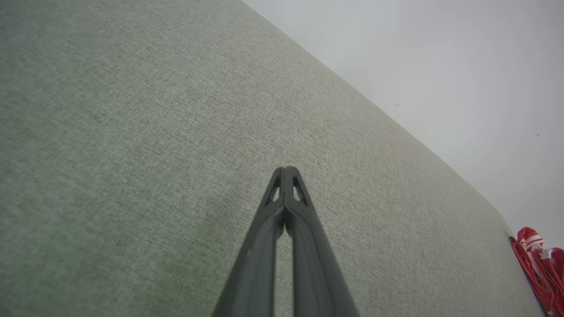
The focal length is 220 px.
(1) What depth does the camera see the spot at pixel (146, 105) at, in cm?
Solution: Looks like 14.1 cm.
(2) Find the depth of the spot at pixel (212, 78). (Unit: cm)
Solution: Depth: 18.5 cm.
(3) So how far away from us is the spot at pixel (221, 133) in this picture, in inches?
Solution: About 6.3 in from the camera.
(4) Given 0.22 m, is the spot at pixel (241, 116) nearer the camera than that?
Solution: Yes
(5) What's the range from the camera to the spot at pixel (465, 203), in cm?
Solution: Estimated at 34.8 cm.
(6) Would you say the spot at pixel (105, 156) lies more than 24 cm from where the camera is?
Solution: No
